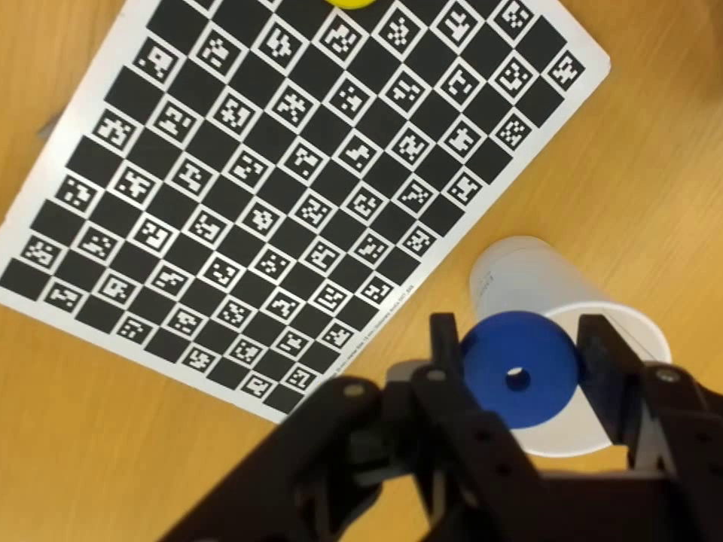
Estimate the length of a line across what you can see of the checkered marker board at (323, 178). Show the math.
Real span ≈ 19.9 cm
Opposite edges: (98, 52), (449, 249)
Apparent span = √((449 − 98)² + (249 − 52)²) = 403 px
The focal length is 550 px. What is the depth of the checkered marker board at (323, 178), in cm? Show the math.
Distance from the camera = focal length × real span / apparent span = 550 × 19.9 / 403 = 27.2 cm
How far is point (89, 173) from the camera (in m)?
0.272
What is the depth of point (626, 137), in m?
0.315
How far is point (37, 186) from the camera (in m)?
0.271
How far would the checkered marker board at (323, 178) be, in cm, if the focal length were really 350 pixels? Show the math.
Distance from the camera = focal length × real span / apparent span = 350 × 19.9 / 403 = 17.3 cm
